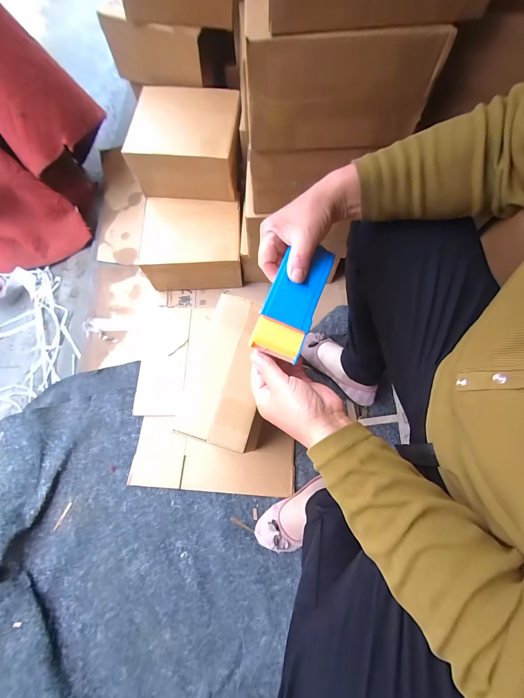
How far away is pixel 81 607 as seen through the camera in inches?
23.39

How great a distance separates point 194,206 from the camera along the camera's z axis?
784mm

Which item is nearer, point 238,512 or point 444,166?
point 444,166

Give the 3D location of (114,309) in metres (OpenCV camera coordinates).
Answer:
(-0.445, -0.119, 0.823)

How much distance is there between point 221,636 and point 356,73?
3.379 ft

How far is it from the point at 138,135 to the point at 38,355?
67.0cm

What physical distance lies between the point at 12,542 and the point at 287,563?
615 millimetres

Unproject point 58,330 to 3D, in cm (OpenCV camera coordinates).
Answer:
(-62.6, -5.6, 84.2)

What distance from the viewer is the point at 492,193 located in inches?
11.98

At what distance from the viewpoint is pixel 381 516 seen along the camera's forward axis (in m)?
0.238

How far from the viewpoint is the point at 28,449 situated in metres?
0.672

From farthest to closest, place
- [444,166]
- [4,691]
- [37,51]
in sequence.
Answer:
1. [37,51]
2. [4,691]
3. [444,166]

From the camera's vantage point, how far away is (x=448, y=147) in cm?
30.0

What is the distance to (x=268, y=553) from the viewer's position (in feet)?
2.001

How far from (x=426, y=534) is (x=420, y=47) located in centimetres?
55.4

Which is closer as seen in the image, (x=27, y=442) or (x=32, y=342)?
(x=27, y=442)

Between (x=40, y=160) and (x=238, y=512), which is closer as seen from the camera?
(x=238, y=512)

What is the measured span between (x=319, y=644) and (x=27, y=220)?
1.272 m

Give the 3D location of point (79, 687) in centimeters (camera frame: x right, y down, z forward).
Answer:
(-36.5, 67.6, 54.6)

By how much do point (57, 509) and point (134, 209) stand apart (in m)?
0.923

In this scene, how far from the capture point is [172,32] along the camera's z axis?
2.251ft

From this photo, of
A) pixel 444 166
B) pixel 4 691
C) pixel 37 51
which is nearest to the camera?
pixel 444 166

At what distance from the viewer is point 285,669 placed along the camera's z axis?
283 millimetres
